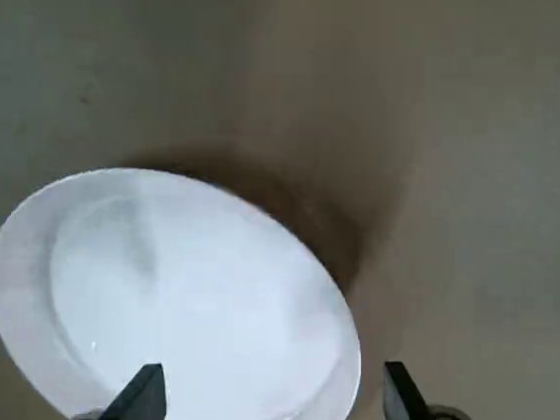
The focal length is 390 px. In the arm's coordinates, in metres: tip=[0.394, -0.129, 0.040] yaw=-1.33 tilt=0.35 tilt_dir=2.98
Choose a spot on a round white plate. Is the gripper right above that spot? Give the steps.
Round white plate: pixel (121, 270)
Going straight down, the gripper lands at: (292, 312)
Gap right in the picture: about -0.086 m
Gap up in the picture: about 0.017 m
Picture right, in the arm's axes = (cos(yaw), sin(yaw)) = (cos(-1.33), sin(-1.33)) = (0.238, -0.971)
Picture up, in the arm's axes = (-sin(yaw), cos(yaw)) = (0.971, 0.238)
Move = gap right * picture right + gap up * picture up = -0.086 * (0.238, -0.971) + 0.017 * (0.971, 0.238) = (-0.004, 0.088) m
Goal = tip + move = (0.394, -0.129) + (-0.004, 0.088) = (0.390, -0.041) m
Length of the move = sqrt((-0.004)^2 + 0.088^2) = 0.088 m
Lined up (within 0.02 m)? 0.088 >= 0.02, so no
